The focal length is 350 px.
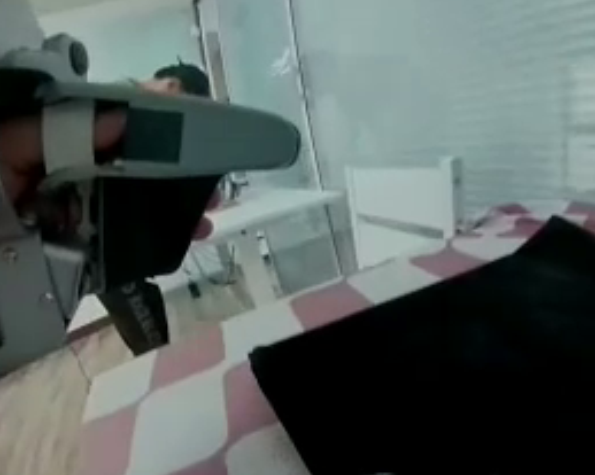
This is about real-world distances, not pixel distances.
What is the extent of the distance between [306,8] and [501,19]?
74.2 cm

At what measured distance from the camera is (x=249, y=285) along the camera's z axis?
1.17m

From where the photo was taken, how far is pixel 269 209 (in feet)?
3.52

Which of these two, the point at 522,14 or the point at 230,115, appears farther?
the point at 522,14

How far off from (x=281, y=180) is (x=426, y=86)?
104.7cm

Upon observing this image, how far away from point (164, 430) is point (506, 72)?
0.62 metres

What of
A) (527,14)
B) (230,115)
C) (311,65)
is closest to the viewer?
(230,115)

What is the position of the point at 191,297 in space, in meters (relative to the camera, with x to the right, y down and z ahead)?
(-0.719, 0.379, 2.458)

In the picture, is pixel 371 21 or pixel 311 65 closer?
pixel 371 21

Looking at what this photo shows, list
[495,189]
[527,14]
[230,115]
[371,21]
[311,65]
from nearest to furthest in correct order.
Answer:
[230,115] → [527,14] → [495,189] → [371,21] → [311,65]

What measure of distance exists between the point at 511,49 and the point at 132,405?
64.4 centimetres

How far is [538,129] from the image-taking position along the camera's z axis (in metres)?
0.45

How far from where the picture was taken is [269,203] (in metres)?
1.21

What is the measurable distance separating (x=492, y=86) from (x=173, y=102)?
553 mm

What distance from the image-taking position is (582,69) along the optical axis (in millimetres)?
358

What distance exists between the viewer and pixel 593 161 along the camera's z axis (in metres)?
0.37

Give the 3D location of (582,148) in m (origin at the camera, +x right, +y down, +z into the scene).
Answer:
(0.380, -0.151, 0.382)

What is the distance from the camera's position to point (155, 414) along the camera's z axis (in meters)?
0.23

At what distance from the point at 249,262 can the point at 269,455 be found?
996 millimetres

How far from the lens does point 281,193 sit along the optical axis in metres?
1.34

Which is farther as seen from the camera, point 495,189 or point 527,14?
point 495,189

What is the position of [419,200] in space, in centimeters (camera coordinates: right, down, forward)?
(20.2, -6.9, 58.0)

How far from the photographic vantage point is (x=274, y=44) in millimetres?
1344
